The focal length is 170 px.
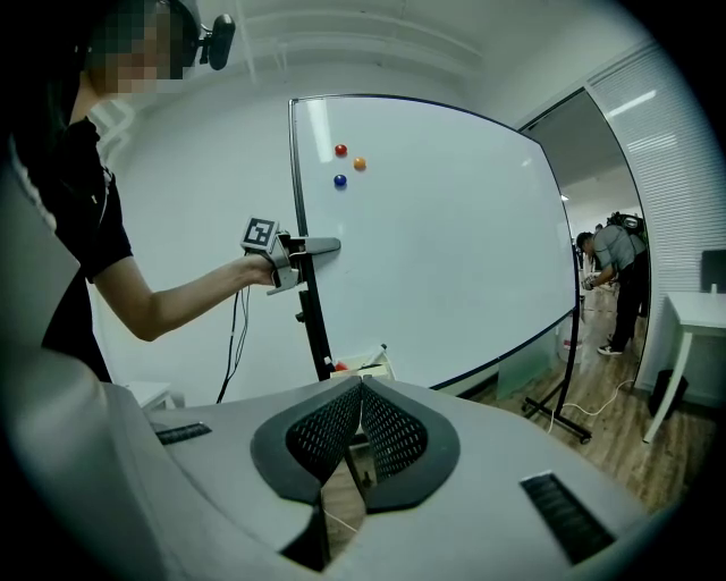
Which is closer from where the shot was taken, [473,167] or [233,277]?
[233,277]

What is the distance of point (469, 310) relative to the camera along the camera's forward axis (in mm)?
410

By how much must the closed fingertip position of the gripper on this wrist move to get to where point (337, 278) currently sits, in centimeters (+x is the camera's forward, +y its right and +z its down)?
(24.5, -4.8, -7.1)

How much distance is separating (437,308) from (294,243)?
35.0cm

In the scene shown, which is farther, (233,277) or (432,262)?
(432,262)

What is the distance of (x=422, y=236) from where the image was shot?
1.253 feet

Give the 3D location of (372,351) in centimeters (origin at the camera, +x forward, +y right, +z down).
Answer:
(36.5, 2.0, 14.1)

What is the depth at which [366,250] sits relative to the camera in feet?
1.185

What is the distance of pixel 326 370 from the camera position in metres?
0.343

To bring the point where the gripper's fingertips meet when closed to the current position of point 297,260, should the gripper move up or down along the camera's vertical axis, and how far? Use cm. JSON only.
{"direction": "up", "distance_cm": 10.7}

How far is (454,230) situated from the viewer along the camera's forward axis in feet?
1.304

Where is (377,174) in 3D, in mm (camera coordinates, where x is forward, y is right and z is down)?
(360, 32, -267)

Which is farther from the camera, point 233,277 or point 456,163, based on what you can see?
point 456,163

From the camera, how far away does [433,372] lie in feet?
1.292

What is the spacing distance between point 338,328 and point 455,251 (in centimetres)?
33.9

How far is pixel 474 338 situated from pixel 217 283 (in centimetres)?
61.8

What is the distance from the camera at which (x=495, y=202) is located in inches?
16.77

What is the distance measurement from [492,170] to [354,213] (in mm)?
516

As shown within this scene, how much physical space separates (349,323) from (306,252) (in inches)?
6.73

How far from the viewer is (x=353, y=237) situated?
356 millimetres

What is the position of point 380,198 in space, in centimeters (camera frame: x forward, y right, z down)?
(36.2, 3.8, -20.3)

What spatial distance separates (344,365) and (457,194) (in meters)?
0.519

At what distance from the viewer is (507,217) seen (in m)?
0.435

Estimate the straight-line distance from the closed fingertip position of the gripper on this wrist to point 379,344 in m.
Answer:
0.275

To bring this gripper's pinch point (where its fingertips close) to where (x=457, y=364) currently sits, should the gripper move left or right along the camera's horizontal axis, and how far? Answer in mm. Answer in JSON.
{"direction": "right", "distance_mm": 262}
